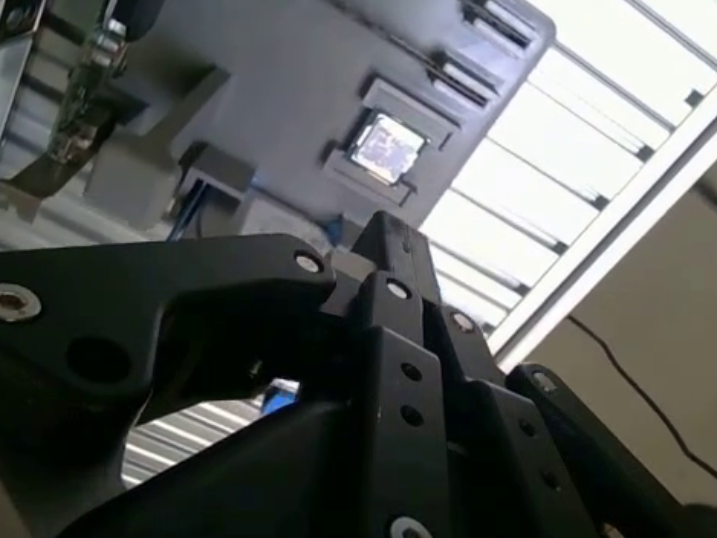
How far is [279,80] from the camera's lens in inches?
13.32

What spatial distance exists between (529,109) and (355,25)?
0.113 meters

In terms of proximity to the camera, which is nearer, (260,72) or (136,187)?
(136,187)

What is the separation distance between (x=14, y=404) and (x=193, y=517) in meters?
0.023

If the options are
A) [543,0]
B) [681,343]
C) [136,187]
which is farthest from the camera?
[681,343]

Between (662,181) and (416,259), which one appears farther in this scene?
(662,181)

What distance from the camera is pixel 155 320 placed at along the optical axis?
0.080 meters

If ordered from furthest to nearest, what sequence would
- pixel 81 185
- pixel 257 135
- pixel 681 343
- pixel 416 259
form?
pixel 681 343 > pixel 81 185 > pixel 257 135 > pixel 416 259

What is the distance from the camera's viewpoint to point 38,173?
0.270m

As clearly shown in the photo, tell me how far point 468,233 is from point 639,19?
6.18 inches

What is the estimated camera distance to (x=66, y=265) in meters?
0.081

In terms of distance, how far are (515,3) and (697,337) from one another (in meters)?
0.707

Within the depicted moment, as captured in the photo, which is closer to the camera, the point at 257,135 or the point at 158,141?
the point at 158,141

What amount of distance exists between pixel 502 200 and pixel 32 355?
34.5 cm

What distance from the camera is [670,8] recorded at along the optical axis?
0.320m

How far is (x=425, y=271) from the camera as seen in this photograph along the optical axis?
0.141 metres

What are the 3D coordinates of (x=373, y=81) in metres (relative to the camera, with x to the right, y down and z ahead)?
(0.009, -0.105, 0.336)

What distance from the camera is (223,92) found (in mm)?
343

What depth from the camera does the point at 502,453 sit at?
0.084 metres

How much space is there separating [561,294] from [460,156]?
13.0 cm

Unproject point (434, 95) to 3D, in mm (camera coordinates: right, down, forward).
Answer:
(43, -98, 340)

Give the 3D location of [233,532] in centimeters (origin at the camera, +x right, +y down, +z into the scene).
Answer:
(-1.3, 2.7, 6.3)

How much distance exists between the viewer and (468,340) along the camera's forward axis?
119 mm
